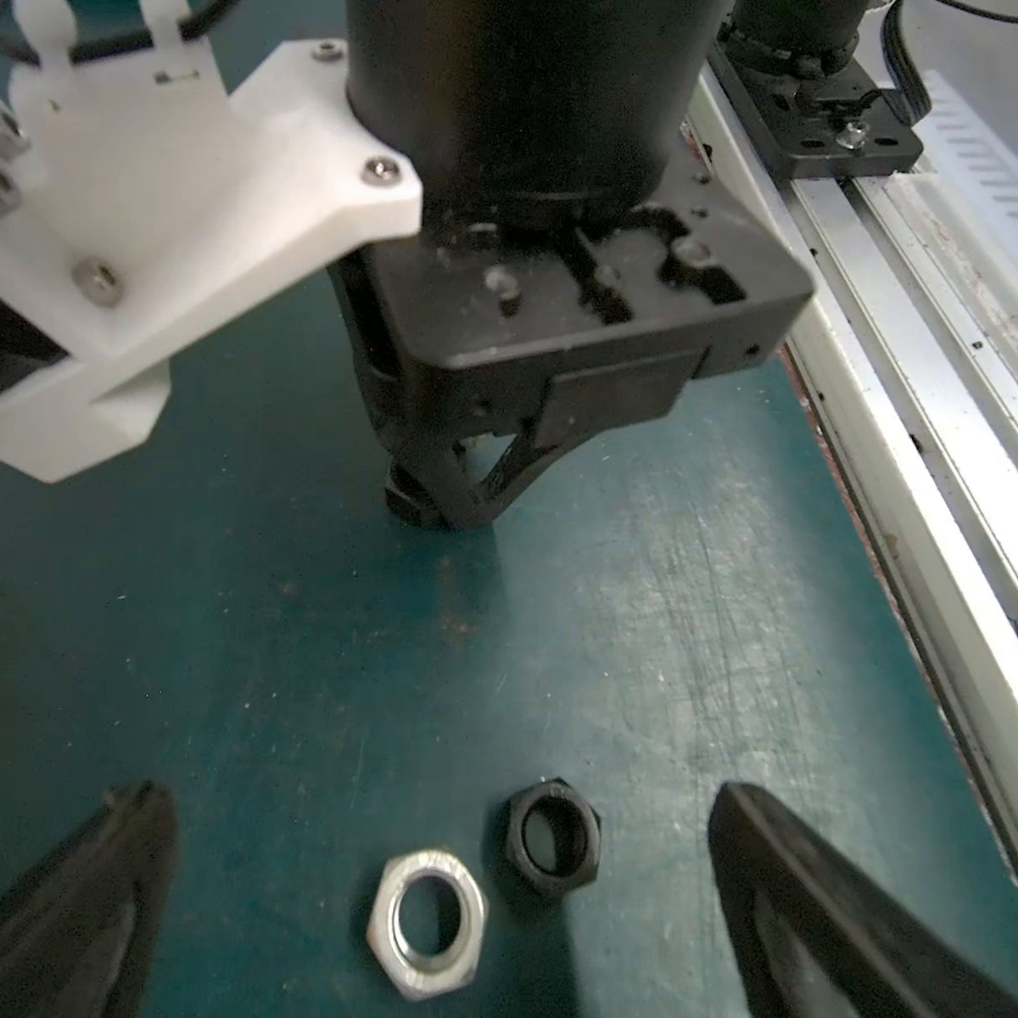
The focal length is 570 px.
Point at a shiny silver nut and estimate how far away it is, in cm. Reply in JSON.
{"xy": [427, 977], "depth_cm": 11.7}
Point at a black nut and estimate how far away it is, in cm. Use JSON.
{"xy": [556, 800], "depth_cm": 13.2}
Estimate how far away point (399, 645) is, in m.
0.160
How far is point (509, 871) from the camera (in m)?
0.134
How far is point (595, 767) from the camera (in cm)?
14.4
